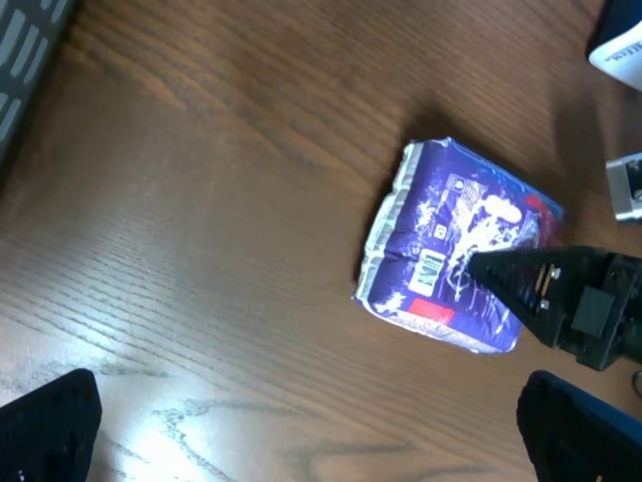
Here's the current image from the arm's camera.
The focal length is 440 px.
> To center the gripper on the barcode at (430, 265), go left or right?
right
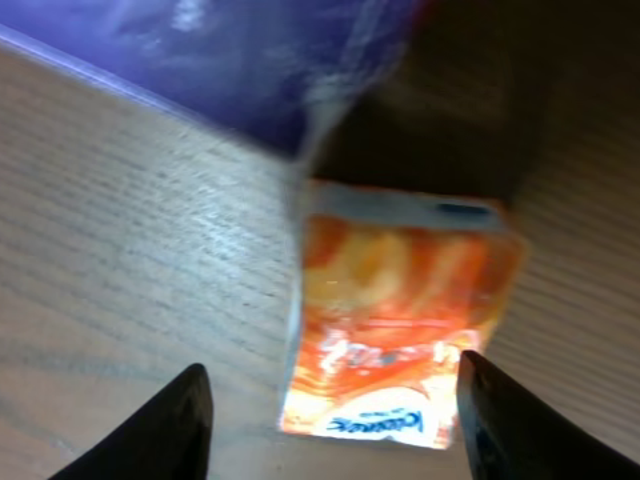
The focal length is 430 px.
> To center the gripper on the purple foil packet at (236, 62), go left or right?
left
